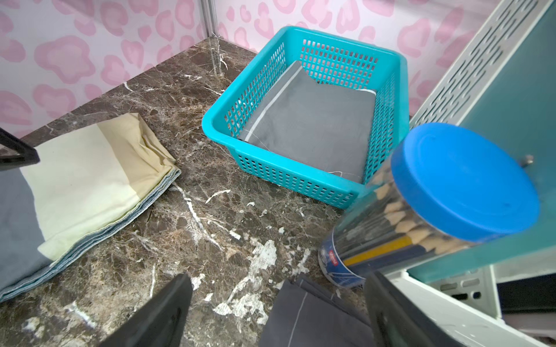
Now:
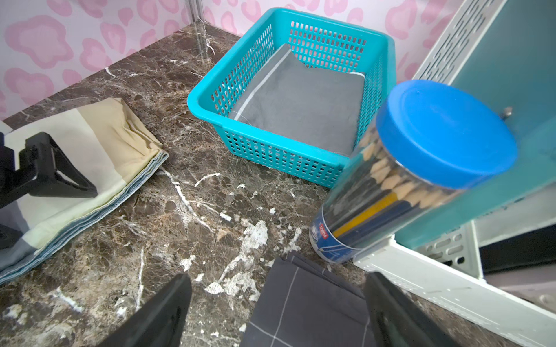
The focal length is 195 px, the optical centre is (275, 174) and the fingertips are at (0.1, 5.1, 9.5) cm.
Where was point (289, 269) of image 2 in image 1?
[298, 293]
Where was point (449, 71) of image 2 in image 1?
[465, 100]
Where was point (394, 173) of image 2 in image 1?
[409, 218]
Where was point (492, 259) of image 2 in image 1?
[511, 298]
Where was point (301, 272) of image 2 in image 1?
[310, 297]
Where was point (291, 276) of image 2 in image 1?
[300, 301]
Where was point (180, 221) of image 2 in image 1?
[191, 238]
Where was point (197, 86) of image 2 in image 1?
[212, 106]
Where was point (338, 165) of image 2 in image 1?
[349, 192]
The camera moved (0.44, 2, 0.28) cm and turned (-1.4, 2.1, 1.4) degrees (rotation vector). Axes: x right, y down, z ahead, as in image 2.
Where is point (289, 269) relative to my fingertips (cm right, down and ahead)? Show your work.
In image 1: (298, 293)
Lens distortion: small, but non-square pixels can throw off triangulation
Estimated depth ≈ 23.0 cm
Right of the camera ≈ 1.7 cm
Down from the camera ≈ 10.5 cm
From the fingertips = (right, down, depth) − fingertips = (1.7, 10.5, 23.0) − (0.1, 5.1, 9.5) = (1.6, 5.4, 13.5) cm
Is that point where the fingertips would close? no
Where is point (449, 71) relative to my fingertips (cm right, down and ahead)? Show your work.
In image 1: (465, 100)
Lens distortion: small, but non-square pixels can throw off triangulation
Estimated depth ≈ 20.7 cm
Right of the camera ≈ 18.6 cm
Down from the camera ≈ -10.2 cm
From the fingertips = (right, down, depth) − fingertips = (18.6, -10.2, 20.7) − (0.1, 5.1, 9.5) = (18.5, -15.3, 11.2) cm
Is that point where the fingertips would close? no
